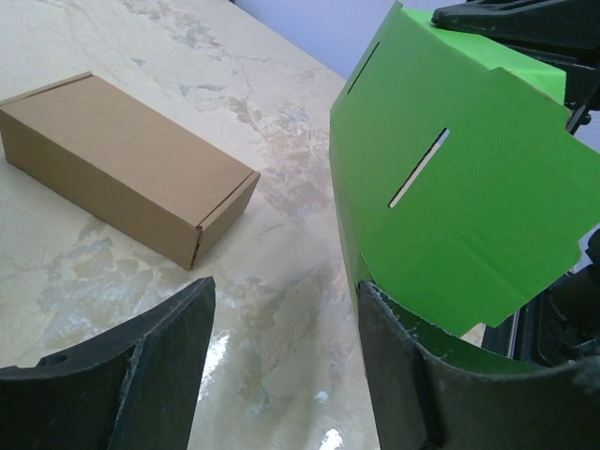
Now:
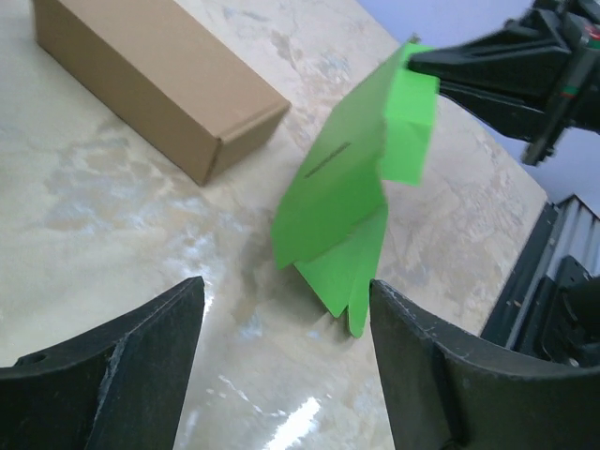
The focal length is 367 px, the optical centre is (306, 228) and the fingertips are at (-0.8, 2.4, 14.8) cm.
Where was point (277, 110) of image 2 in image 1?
[249, 183]
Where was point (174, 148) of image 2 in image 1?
[157, 240]
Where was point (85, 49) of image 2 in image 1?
[57, 162]
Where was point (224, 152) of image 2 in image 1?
[205, 236]
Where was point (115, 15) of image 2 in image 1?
[81, 126]
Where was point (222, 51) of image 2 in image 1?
[187, 136]
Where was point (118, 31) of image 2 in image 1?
[86, 141]
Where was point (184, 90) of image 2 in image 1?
[157, 186]
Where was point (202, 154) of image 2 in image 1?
[185, 242]
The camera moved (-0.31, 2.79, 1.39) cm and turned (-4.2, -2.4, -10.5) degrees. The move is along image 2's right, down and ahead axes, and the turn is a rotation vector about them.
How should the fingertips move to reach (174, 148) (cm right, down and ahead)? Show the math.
Match in image 1: (157, 240)
Lens distortion: small
Corrected for the turn = (157, 240) rotated by (4.2, 2.4, 10.5) degrees = (177, 188)
Disparity in y = 188 - 148 = 40 px
Pixels from centre = 188 - 228 = -40 px
Depth = (focal length * move down - pixels from centre * move ahead) / disparity = (367 * 2.79 - (-40) * 1.39) / 40 = (1023.93 - (-55.6)) / 40 = 1079.53 / 40 = 27.0 cm
Right of the camera = (x - centre x) * depth / focal length = (174 - 306) * 27.0 / 367 = -9.7 cm
Down from the camera = (y - centre y) * depth / focal length = (148 - 228) * 27.0 / 367 = -5.9 cm
From the fingertips = (right, down, depth) - fingertips = (-9.7, -5.9, 27.0) - (-0.8, 2.4, 14.8) = (-8.9, -8.3, 12.2) cm
Between the fingers? no
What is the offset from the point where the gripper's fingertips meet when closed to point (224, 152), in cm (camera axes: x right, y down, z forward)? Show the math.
Match in image 1: (205, 236)
Lens distortion: small
Corrected for the turn = (205, 236) rotated by (4.2, 2.4, 10.5) degrees = (224, 192)
Disparity in y = 192 - 152 = 40 px
Pixels from centre = 192 - 228 = -36 px
Depth = (focal length * move down - pixels from centre * move ahead) / disparity = (367 * 2.79 - (-36) * 1.39) / 40 = (1023.93 - (-50.04)) / 40 = 1073.97 / 40 = 26.8 cm
Right of the camera = (x - centre x) * depth / focal length = (224 - 306) * 26.8 / 367 = -6.0 cm
Down from the camera = (y - centre y) * depth / focal length = (152 - 228) * 26.8 / 367 = -5.5 cm
From the fingertips = (right, down, depth) - fingertips = (-6.0, -5.5, 26.8) - (-0.8, 2.4, 14.8) = (-5.2, -7.9, 12.0) cm
Between the fingers? no
